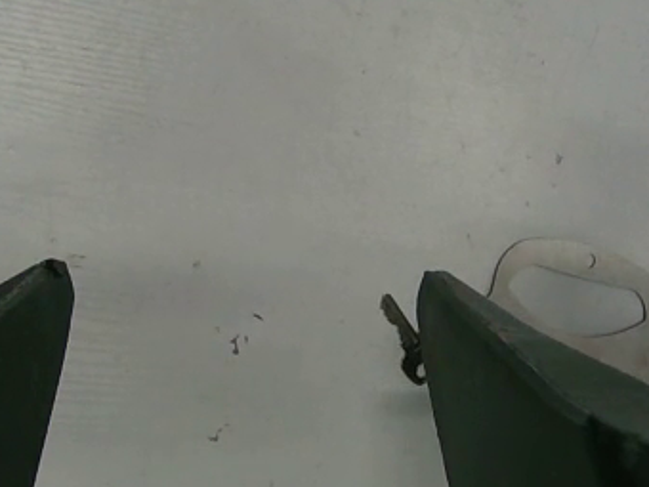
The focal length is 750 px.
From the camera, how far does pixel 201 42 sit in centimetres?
31.6

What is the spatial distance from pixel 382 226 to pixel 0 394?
27.0 centimetres

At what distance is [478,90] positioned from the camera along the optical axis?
38.2 centimetres

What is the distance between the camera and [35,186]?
0.965 feet

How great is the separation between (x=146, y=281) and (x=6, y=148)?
80 mm

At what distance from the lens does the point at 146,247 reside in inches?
12.53

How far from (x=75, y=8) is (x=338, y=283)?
172 millimetres

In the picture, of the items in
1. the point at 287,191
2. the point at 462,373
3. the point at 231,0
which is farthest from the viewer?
the point at 287,191

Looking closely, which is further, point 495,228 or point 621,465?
point 495,228

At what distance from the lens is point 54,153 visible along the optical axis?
0.296 metres

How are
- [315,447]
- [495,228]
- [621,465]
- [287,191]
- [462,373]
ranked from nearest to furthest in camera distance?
[621,465], [462,373], [287,191], [315,447], [495,228]

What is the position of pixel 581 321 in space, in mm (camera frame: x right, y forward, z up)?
(143, 434, -43)

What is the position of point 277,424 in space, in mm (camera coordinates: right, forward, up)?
(-22, 359, -85)

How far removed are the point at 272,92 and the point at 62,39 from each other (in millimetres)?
94

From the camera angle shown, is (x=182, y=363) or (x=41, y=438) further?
(x=182, y=363)

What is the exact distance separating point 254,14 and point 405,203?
11.7 centimetres

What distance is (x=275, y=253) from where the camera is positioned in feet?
1.133

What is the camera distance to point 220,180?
0.329 metres

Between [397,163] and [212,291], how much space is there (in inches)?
4.31

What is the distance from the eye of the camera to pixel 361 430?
0.380m

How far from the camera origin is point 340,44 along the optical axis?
345mm

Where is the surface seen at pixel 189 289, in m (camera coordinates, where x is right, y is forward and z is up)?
(-0.059, 0.330, -0.020)

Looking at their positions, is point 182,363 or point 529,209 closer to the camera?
point 182,363
